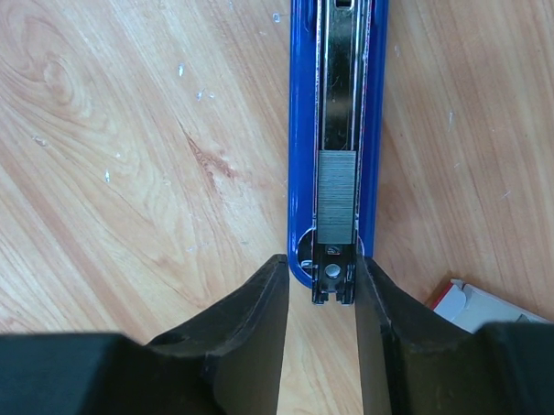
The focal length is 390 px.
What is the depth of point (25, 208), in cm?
16.6
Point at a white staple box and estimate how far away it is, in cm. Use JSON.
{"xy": [485, 307], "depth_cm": 17.9}
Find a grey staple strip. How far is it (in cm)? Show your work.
Position in the image: (337, 196)
Edge pixels: (334, 244), (337, 151)
Size in the image = √((337 - 334)² + (244 - 151)²) = 93 px
True size ≈ 3.3 cm
Distance = focal length × true size / size in the image = 390 × 3.3 / 93 = 13.8 cm
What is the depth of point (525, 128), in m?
0.154
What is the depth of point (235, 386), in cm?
6.2
